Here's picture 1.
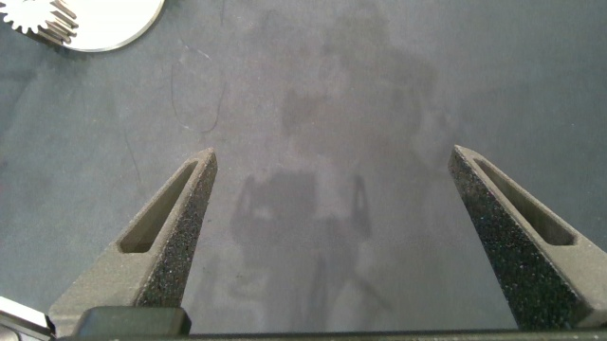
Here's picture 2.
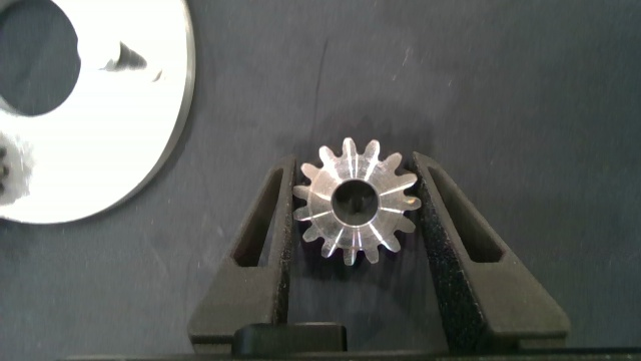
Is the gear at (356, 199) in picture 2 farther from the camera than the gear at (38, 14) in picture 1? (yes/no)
no

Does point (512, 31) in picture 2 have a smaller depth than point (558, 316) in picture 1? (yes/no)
no

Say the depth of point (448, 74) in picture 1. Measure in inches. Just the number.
11.7

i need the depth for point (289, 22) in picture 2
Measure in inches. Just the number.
4.9

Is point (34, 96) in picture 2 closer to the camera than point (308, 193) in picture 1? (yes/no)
yes

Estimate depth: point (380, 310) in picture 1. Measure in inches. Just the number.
11.5

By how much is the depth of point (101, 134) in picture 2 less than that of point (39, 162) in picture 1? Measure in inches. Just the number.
5.8

